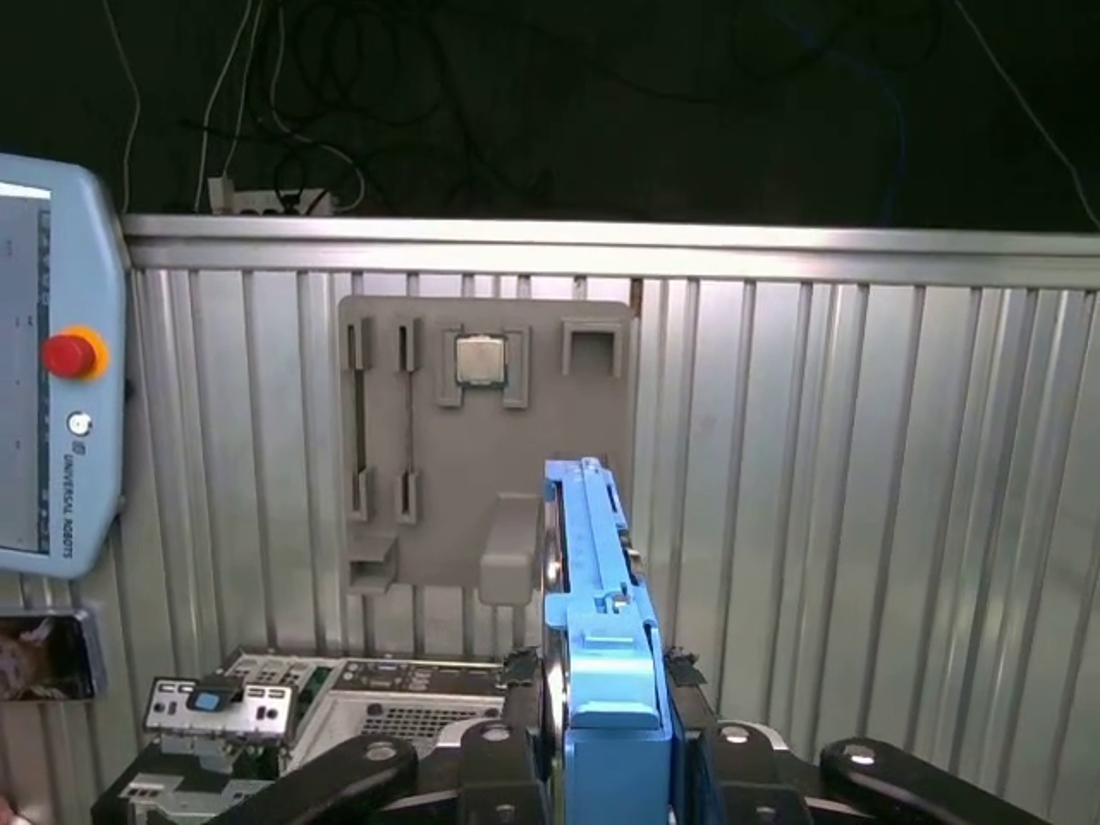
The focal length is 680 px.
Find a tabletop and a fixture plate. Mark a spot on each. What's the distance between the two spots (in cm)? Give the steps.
Tabletop: at (860, 518), depth ≈ 50.7 cm
Fixture plate: at (483, 447), depth ≈ 49.7 cm
Offset across the image ≈ 28.6 cm
Depth offset = 50.7 − 49.7 = 1.0 cm
Straight-line distance = √(offset across the image² + depth offset²) = √(28.6² + 1.0²) = 28.6 cm
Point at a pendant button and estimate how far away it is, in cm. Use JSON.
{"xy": [69, 356], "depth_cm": 44.2}
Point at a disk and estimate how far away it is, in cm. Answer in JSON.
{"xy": [585, 569], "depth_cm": 17.5}
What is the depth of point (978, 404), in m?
0.48
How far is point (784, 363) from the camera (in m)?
0.48
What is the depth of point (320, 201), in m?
1.28
